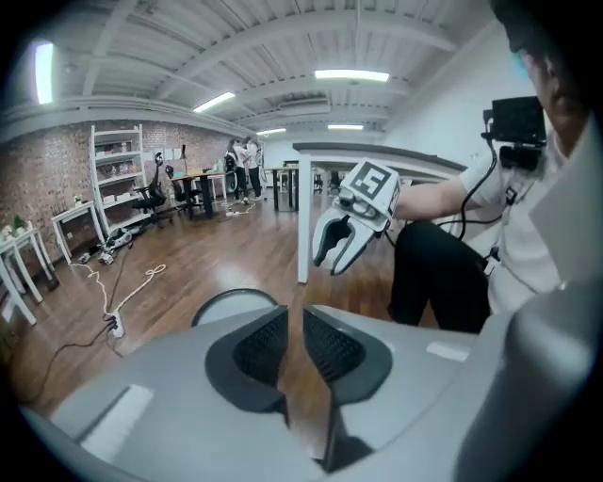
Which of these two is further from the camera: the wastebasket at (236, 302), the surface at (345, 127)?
surface at (345, 127)
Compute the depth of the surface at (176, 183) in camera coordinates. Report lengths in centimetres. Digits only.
222.8
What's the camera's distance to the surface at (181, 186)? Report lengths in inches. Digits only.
94.6
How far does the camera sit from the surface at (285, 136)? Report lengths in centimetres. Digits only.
430.9
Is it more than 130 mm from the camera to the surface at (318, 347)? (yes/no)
No
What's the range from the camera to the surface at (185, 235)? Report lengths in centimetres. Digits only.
145.3
